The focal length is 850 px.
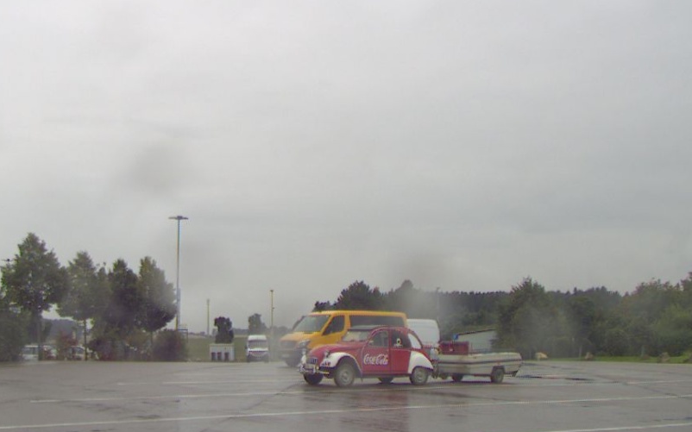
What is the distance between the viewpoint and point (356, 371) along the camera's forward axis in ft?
70.8

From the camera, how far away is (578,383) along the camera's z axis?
902 inches

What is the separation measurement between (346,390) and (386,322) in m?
2.17

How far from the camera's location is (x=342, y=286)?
5738cm

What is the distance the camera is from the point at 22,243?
35836 mm

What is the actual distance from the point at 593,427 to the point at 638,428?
955mm

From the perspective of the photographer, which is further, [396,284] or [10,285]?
[396,284]

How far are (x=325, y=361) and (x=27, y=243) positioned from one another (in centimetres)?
1968

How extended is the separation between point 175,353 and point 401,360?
3750 cm

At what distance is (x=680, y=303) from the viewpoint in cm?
8450

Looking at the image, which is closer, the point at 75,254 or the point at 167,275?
the point at 75,254

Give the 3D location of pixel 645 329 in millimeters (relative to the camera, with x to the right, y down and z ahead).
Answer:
(22391, 8668, 70774)

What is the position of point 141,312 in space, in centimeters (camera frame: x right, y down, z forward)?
(-1292, 576, 5254)

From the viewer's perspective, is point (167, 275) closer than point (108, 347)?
No

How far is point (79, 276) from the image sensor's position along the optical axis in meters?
40.9

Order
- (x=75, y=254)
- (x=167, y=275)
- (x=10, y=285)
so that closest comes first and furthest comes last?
(x=10, y=285) → (x=75, y=254) → (x=167, y=275)

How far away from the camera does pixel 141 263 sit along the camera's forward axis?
53.8m

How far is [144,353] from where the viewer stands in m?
50.3

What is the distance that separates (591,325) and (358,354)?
67471mm

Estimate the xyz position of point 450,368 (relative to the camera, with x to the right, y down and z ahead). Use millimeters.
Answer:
(2943, 4257, 25282)

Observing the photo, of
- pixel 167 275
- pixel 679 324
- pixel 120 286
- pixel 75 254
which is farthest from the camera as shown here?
pixel 679 324

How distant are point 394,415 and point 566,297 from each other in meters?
60.5

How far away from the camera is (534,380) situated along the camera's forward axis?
23.2 m
